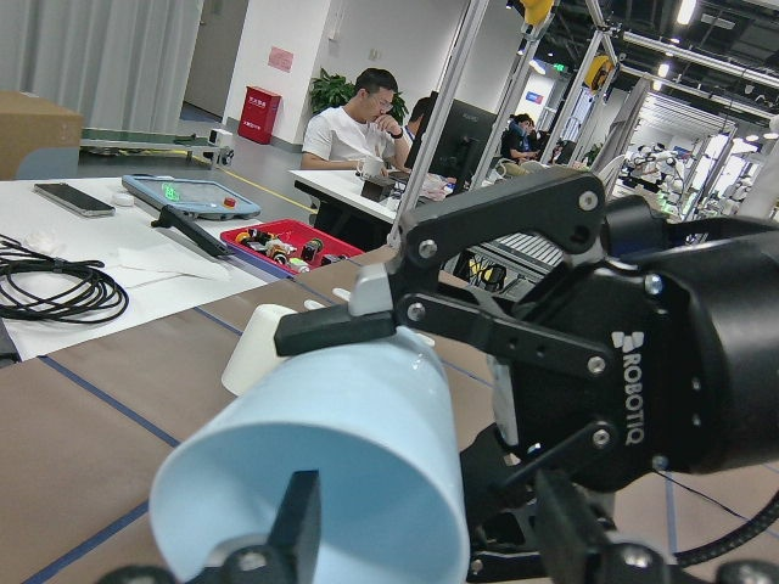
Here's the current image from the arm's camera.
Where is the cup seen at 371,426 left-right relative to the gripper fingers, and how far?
Left: 1.7 cm
